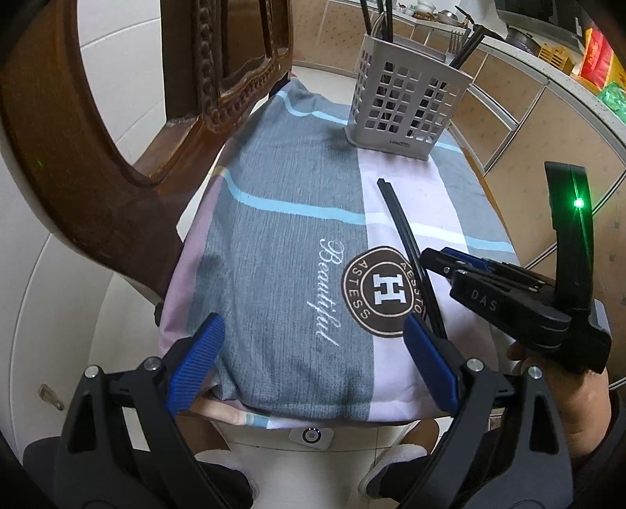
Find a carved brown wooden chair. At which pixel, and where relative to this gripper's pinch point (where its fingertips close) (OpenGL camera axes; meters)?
[173, 147], offset (-0.079, 0.092, 0.020)

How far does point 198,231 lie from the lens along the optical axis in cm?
14.6

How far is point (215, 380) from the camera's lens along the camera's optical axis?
0.116 metres

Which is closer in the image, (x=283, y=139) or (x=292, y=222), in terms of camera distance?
(x=292, y=222)

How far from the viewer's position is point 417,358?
0.093m

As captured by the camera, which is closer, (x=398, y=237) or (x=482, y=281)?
(x=482, y=281)

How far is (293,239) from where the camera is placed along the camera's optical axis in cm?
20.6

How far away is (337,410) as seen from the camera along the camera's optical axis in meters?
0.144

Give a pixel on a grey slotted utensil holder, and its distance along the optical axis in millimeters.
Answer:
(407,106), 252 millimeters

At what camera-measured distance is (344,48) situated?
152.8cm

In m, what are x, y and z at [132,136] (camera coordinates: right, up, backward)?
(-0.510, 0.315, -0.480)

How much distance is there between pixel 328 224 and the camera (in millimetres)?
221

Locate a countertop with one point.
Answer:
(549, 70)

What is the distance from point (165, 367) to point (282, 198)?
0.621ft

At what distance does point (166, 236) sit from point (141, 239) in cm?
2.0

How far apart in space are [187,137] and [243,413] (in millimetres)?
190

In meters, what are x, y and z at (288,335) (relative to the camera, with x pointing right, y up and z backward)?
(-0.017, -0.061, -0.159)

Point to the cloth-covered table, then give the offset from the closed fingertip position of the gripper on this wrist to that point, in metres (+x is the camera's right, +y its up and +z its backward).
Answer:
[282,235], offset (-0.027, 0.045, -0.075)

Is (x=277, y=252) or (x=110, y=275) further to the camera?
(x=110, y=275)

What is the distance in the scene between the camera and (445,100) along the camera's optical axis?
235 mm

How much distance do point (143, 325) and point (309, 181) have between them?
556 mm
